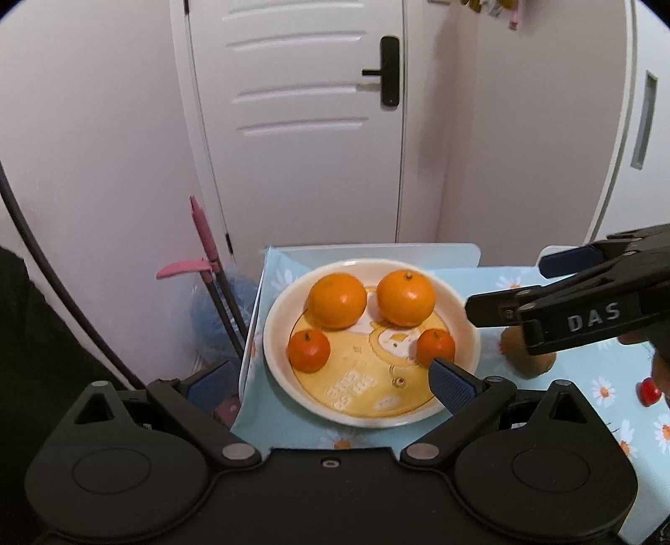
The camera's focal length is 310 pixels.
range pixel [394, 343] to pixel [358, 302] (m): 0.06
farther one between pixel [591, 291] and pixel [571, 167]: pixel [571, 167]
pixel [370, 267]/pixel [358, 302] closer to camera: pixel [358, 302]
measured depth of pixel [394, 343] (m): 0.31
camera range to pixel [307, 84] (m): 0.96
